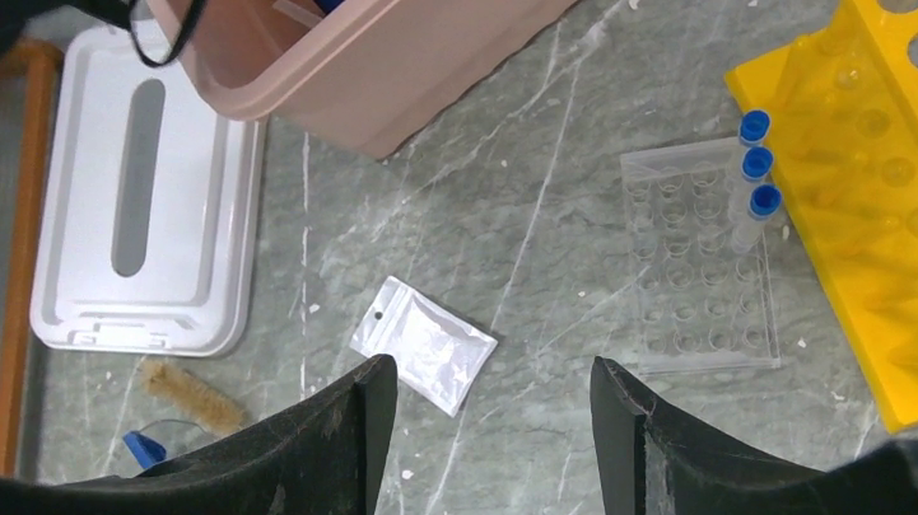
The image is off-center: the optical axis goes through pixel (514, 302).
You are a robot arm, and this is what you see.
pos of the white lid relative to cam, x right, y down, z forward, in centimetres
(-30.4, -0.9, 44.3)
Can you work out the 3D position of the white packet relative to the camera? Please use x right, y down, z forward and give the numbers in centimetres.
(-5.2, 3.2, 37.9)
